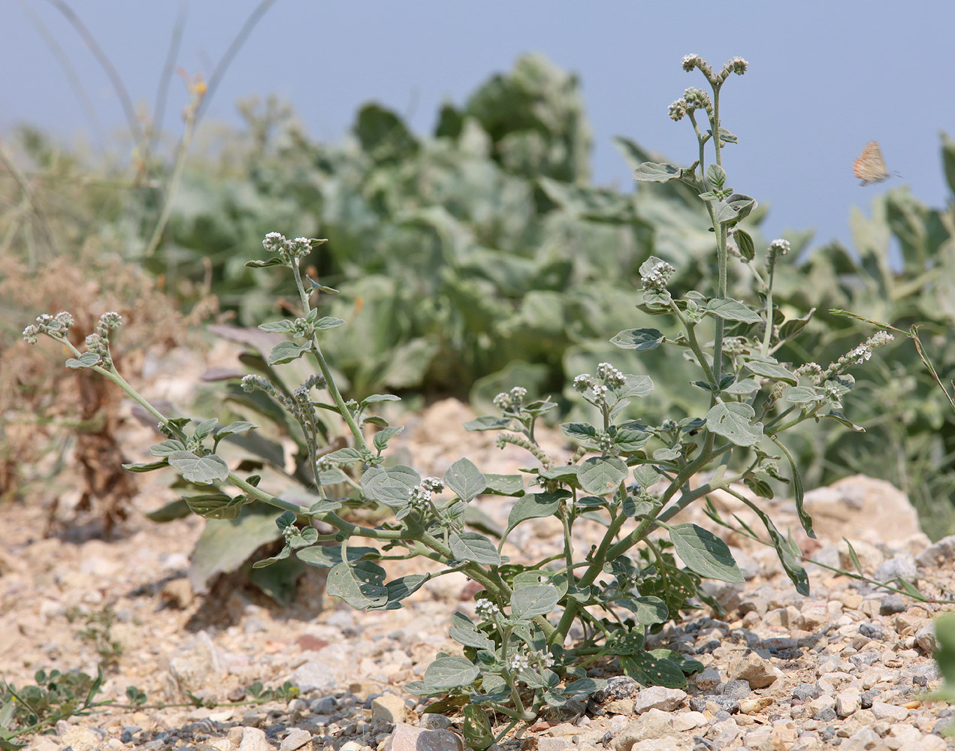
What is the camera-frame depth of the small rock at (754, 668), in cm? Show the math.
Edges: (731, 659), (775, 681)
Physical size parallel to the image plane ≈ 2.2 cm
Apparent size = √((775 − 731)² + (681 − 659)²) = 49 px
Focal length ≈ 5700 px
Distance from the camera = focal length × physical size / apparent size = 5700 × 2.2 / 49 = 255.9 cm
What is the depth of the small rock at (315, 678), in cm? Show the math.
Edges: (293, 678), (337, 678)
Physical size parallel to the image plane ≈ 2.1 cm
Apparent size = 337 − 293 = 44 px
Distance from the camera = focal length × physical size / apparent size = 5700 × 2.1 / 44 = 272.0 cm
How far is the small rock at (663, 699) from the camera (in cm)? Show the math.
Edges: (635, 700), (687, 696)
Physical size parallel to the image plane ≈ 2.4 cm
Apparent size = √((687 − 635)² + (700 − 696)²) = 52 px
Distance from the camera = focal length × physical size / apparent size = 5700 × 2.4 / 52 = 263.1 cm
